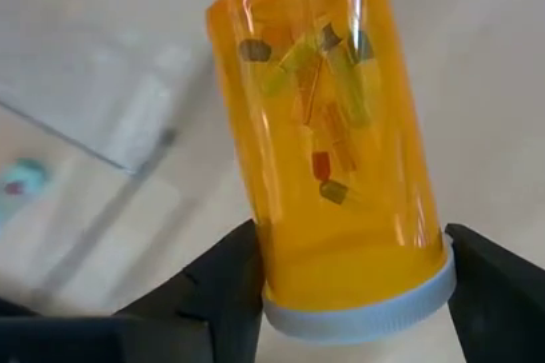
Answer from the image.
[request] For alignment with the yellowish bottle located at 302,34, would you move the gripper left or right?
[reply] left
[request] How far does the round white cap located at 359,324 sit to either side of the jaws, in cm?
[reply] left: 0.3
